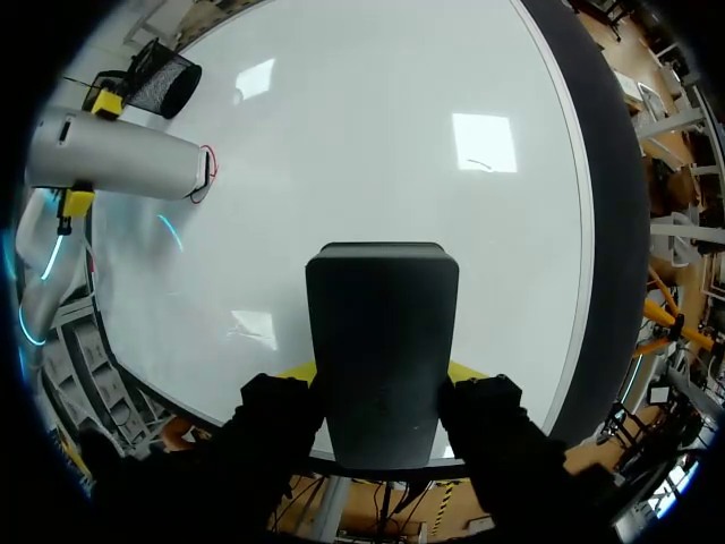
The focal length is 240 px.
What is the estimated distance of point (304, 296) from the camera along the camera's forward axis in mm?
177

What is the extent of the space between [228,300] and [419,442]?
0.634ft

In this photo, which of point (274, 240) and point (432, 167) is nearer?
point (432, 167)

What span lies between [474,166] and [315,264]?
13.4 cm

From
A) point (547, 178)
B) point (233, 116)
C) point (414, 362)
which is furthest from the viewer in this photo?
point (233, 116)

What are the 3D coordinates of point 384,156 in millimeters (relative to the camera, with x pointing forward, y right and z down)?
(152, 6, -80)

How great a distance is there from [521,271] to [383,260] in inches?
5.16

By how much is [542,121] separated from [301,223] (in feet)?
0.692

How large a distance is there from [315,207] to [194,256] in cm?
14.4

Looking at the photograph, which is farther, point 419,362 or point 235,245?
point 235,245

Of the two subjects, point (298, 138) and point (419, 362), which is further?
point (298, 138)

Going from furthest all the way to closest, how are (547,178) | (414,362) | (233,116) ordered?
(233,116) > (547,178) > (414,362)

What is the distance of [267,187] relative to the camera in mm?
166

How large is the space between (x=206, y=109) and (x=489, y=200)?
0.290m

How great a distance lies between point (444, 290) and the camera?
0.075 meters

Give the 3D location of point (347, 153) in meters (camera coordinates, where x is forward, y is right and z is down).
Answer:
(0.155, -0.021, -0.085)

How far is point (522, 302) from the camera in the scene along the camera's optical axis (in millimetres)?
155

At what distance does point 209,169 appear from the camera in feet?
0.555

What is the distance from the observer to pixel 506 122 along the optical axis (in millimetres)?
135

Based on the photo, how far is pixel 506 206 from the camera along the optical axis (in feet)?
0.480

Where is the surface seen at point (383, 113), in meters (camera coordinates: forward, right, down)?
(0.147, 0.005, -0.115)

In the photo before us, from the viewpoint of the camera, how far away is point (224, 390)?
21.4cm

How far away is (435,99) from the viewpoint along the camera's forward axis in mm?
139
